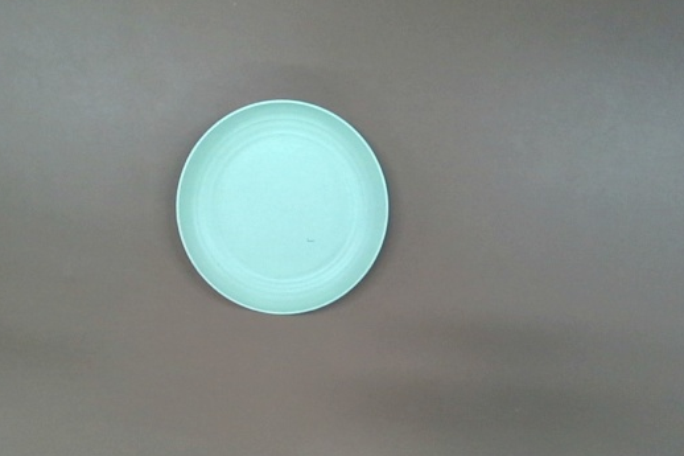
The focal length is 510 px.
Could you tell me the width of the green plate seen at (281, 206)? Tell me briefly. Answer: In reality, the green plate seen at (281, 206) is 22.8 cm wide.
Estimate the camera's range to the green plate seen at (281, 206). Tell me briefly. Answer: The camera sees the green plate seen at (281, 206) at a depth of 56.3 cm.
